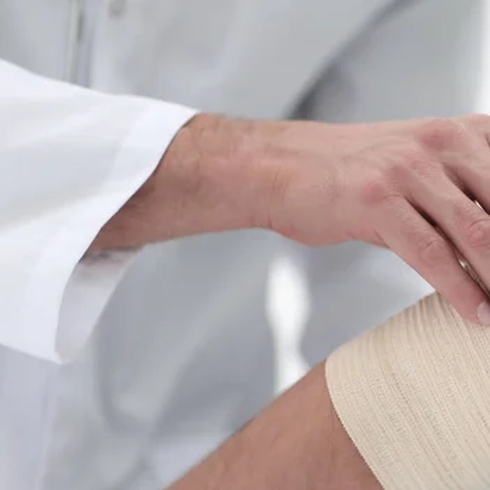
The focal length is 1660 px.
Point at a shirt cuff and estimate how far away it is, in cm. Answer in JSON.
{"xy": [94, 275], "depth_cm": 85.0}
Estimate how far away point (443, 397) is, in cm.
74.6
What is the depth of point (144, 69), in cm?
96.0
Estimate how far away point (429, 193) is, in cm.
75.7
